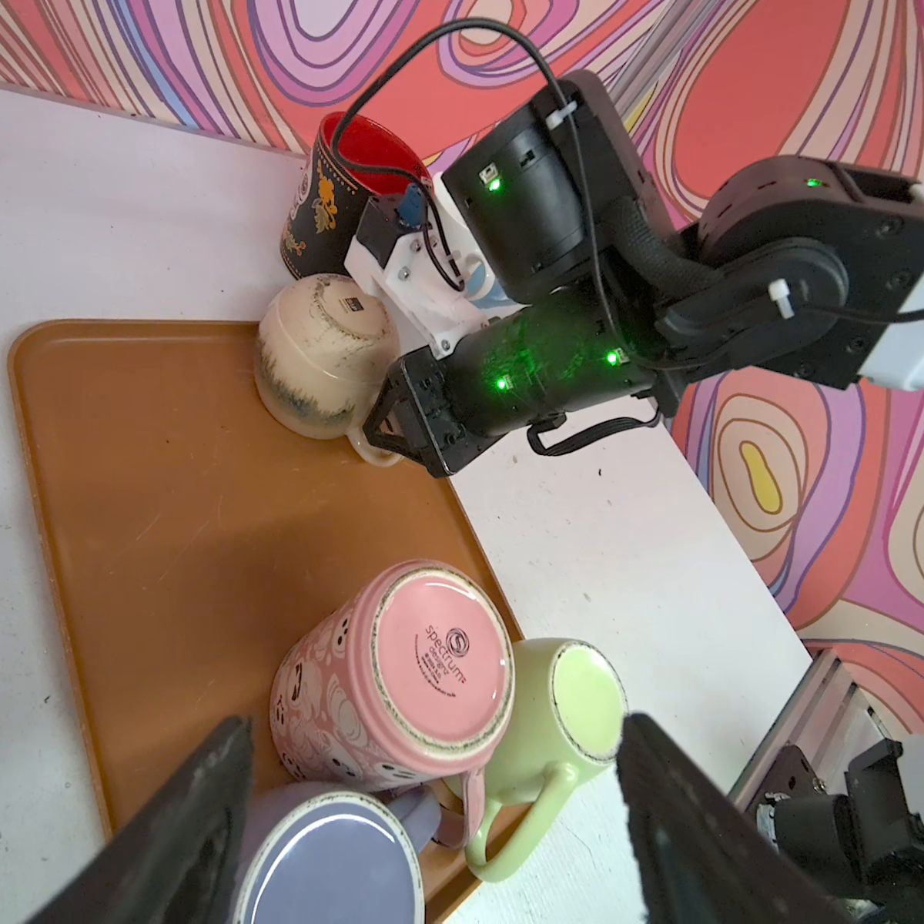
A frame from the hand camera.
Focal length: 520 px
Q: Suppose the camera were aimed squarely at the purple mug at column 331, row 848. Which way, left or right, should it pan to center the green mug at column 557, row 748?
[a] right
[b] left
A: [a] right
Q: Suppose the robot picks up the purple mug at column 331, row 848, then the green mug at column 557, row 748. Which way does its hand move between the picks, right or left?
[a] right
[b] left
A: [a] right
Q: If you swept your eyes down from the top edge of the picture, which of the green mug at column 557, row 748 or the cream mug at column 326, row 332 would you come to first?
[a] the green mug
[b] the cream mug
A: [b] the cream mug
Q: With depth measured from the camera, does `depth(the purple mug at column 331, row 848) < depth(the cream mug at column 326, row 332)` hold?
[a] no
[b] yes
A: [b] yes
